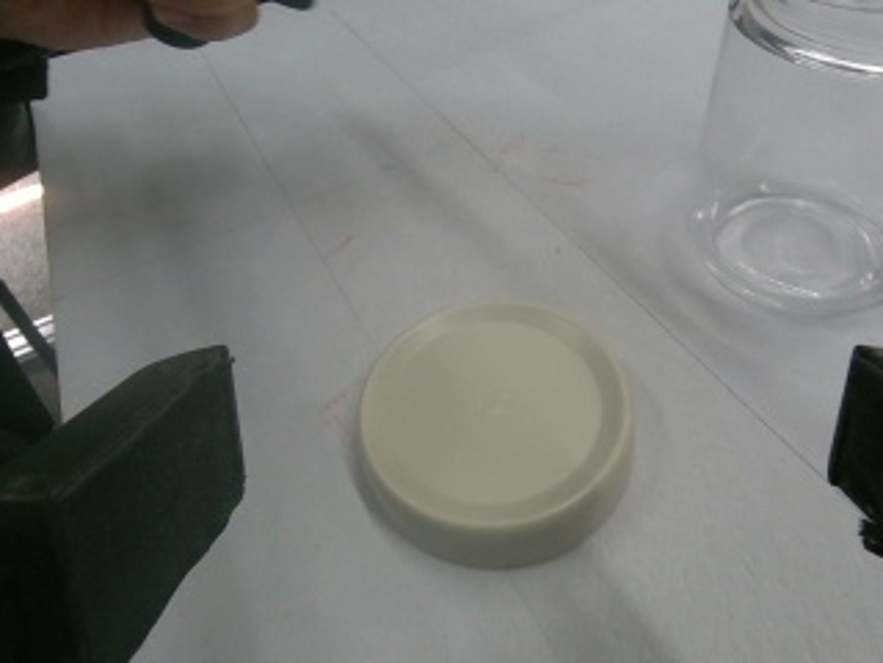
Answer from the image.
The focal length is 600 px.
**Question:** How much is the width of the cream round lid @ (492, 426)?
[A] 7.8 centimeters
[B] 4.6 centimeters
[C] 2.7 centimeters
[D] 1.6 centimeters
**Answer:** [A] 7.8 centimeters

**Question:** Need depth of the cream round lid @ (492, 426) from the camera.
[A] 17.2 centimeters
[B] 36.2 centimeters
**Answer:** [A] 17.2 centimeters

